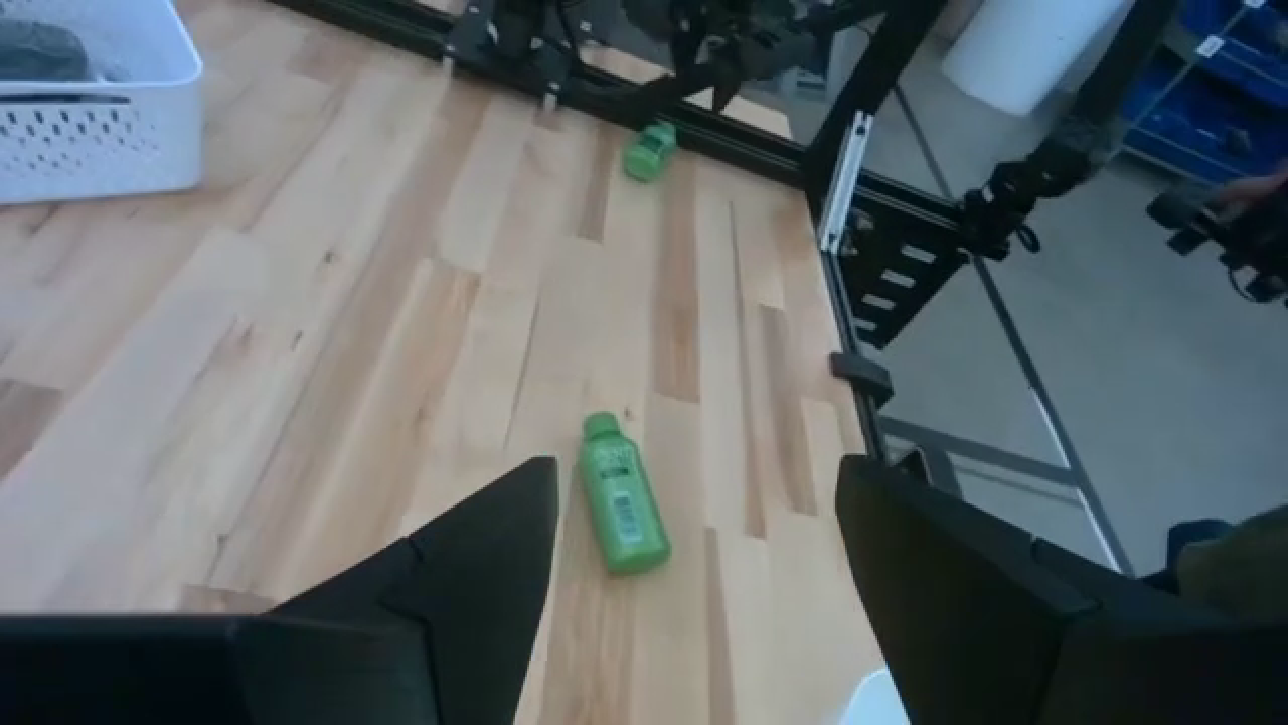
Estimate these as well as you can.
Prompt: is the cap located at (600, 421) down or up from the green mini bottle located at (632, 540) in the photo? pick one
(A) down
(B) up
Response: B

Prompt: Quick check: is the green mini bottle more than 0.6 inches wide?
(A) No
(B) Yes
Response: B

